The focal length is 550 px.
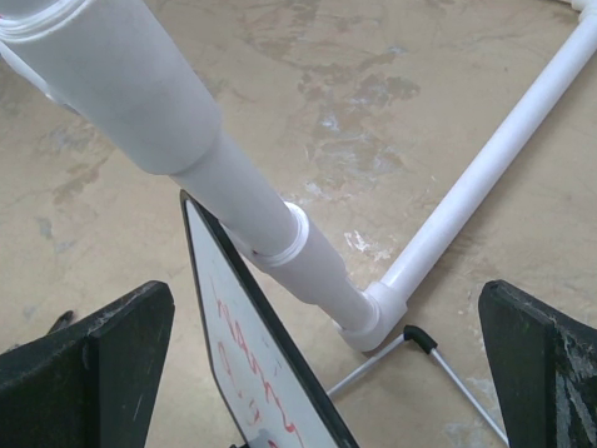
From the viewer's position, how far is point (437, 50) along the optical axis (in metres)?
0.519

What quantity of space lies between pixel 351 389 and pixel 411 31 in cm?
35.5

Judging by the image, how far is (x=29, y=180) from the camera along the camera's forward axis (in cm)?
62.7

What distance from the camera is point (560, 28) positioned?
484 mm

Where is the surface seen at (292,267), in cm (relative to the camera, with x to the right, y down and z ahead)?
(-0.3, 2.0, 25.5)

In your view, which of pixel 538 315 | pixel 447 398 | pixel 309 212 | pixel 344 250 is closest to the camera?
pixel 538 315

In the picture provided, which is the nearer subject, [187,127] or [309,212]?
[187,127]

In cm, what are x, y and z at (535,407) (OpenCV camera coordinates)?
(4.8, 3.7, 10.6)

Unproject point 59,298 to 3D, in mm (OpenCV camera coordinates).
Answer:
(-227, 71, 530)

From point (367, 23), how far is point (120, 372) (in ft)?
1.726

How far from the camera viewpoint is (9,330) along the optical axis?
1.749ft

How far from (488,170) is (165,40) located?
316mm

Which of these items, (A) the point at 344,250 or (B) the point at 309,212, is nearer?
(A) the point at 344,250

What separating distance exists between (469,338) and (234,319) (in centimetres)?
20.0

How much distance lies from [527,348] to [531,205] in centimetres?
33.3

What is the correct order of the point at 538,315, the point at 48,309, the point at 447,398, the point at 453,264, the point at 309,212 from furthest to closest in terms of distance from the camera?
the point at 48,309, the point at 309,212, the point at 453,264, the point at 447,398, the point at 538,315

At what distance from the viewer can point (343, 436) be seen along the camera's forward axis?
178mm

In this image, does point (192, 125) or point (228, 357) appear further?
point (228, 357)

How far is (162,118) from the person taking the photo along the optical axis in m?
0.160

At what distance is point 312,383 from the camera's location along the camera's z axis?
19.2cm

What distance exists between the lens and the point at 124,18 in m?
0.137

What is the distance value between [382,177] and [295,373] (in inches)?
11.86

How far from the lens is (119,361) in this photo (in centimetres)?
11.2
